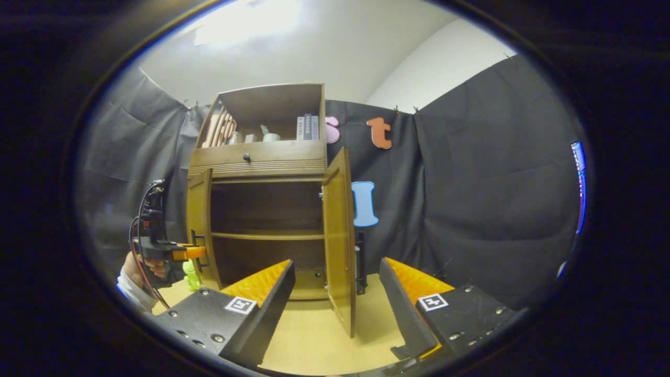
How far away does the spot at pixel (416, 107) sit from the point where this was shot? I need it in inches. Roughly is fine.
55 in
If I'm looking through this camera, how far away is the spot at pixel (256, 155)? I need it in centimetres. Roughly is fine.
55 cm
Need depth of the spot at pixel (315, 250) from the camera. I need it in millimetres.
930 mm
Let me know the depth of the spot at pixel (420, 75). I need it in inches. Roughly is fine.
51 in
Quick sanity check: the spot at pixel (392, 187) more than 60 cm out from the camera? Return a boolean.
true
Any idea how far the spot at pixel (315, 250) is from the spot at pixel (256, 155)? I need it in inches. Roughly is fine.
27 in
